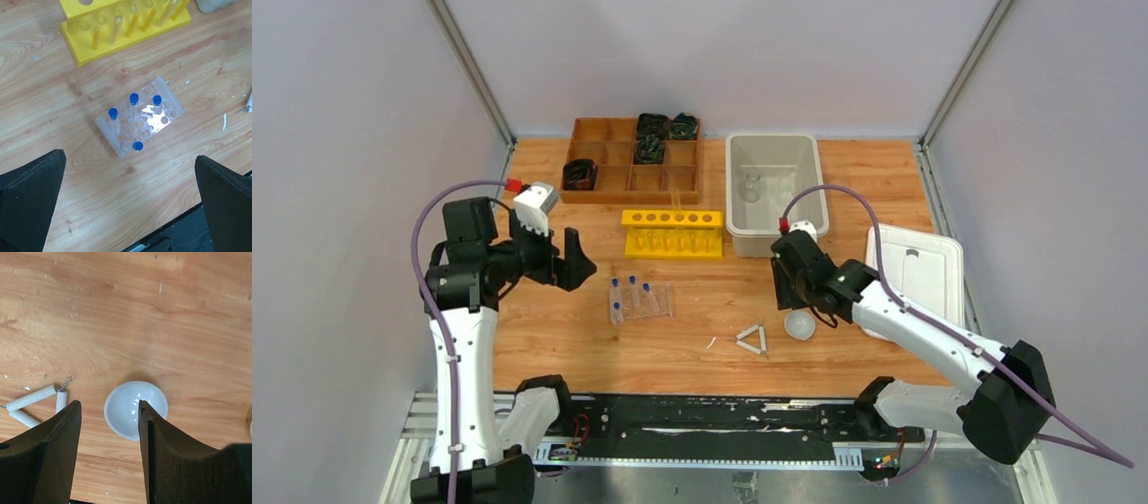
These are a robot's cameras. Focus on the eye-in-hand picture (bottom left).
lateral correction for the white triangle at pixel <35, 406> = Left.
the white triangle at pixel <35, 406> forward separation from fingertips along the approach axis = 6 centimetres.
